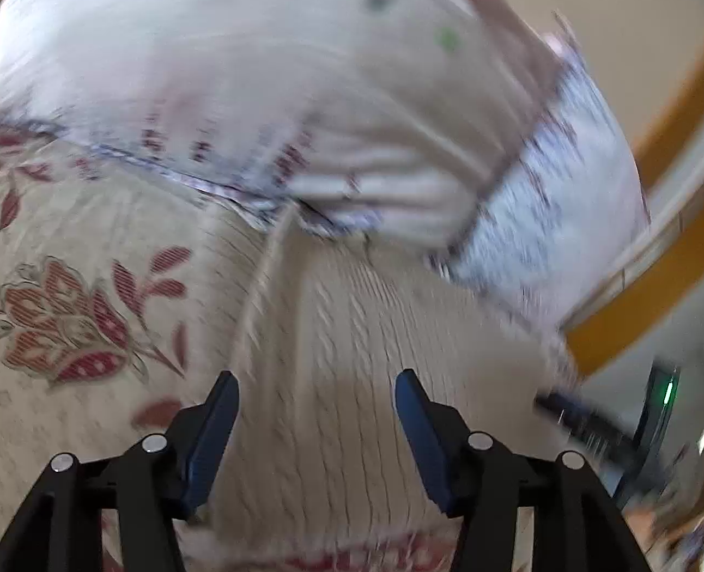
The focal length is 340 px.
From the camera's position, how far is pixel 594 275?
0.500m

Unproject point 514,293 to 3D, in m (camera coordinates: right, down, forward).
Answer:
(0.257, 0.010, 0.486)

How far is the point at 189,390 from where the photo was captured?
14.3 centimetres

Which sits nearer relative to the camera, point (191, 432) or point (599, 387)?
point (191, 432)

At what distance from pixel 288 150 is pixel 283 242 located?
7.0cm

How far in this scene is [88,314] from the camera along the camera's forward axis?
0.426ft

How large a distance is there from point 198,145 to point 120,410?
17.9 centimetres

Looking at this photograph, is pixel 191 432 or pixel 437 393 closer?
pixel 191 432

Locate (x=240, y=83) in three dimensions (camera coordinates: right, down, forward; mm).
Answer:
(-68, -131, 177)

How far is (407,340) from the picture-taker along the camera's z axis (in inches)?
11.02

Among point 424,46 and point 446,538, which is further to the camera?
point 424,46

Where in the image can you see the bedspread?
[20,321]

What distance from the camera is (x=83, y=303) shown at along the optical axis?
0.430 feet

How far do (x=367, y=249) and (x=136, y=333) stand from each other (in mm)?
221

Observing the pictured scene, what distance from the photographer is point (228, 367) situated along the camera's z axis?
159 millimetres

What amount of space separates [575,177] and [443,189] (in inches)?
9.66

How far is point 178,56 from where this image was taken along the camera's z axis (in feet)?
0.496

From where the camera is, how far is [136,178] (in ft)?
0.675
